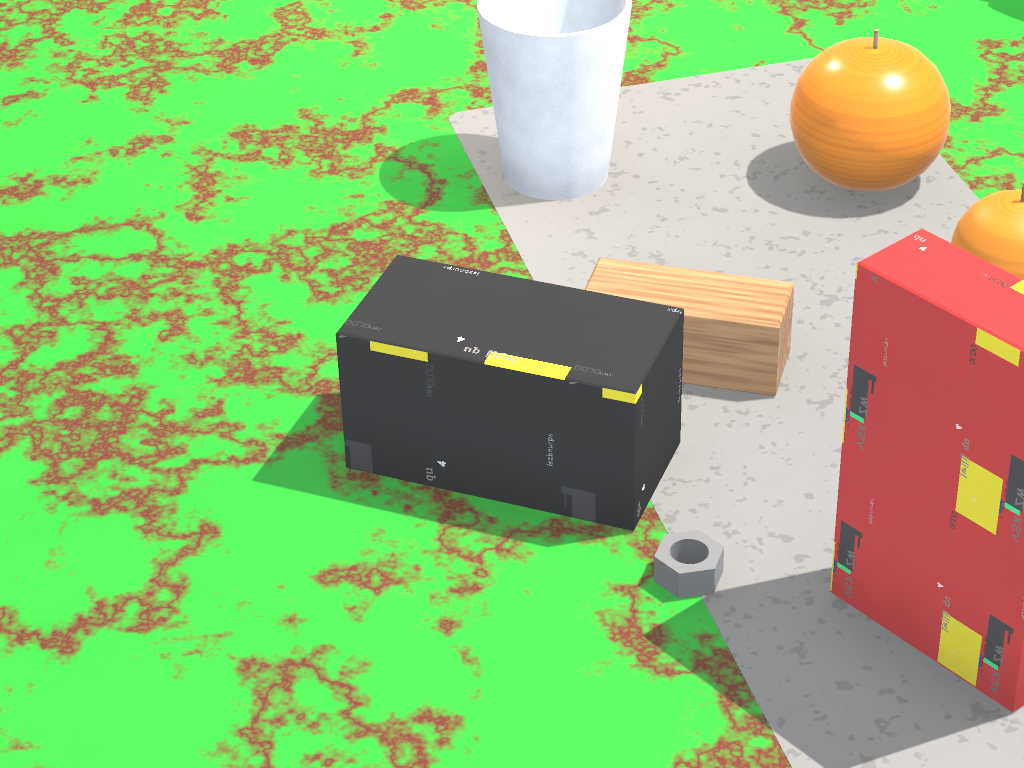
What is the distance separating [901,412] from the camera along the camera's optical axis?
2.767ft

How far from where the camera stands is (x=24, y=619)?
3.019ft

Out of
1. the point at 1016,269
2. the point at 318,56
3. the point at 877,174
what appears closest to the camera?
the point at 1016,269

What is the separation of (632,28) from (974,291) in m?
0.569

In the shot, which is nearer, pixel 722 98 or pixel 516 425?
pixel 516 425

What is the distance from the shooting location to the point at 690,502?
0.973 m

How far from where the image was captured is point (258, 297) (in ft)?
3.651

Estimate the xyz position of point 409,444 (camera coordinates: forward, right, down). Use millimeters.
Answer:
(976, -44, 26)

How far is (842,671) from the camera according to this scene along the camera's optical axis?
884 mm

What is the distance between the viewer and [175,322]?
1096 millimetres

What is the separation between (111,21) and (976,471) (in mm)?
726

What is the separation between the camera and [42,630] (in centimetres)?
91.4

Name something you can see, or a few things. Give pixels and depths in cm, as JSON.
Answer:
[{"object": "box", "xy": [512, 389], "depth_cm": 93.7}, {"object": "cup", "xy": [555, 90], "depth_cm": 113.6}]

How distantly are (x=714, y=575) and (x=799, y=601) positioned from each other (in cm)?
3.6

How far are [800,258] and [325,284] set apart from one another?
9.38 inches

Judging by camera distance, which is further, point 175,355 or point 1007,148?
point 1007,148

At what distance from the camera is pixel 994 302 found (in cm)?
80.5

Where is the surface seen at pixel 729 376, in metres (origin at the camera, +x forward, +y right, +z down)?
(1.034, 0.100, -0.003)
